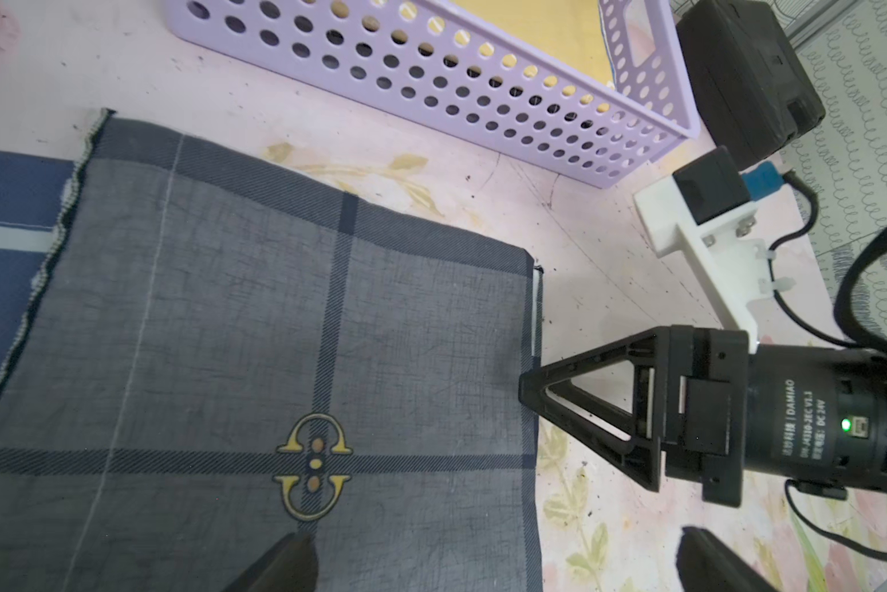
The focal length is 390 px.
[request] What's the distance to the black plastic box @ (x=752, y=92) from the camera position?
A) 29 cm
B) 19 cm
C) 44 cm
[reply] C
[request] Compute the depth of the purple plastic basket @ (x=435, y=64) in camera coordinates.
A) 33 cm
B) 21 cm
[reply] B
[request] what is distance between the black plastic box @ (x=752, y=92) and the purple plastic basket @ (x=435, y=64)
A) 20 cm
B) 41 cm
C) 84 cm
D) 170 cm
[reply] B
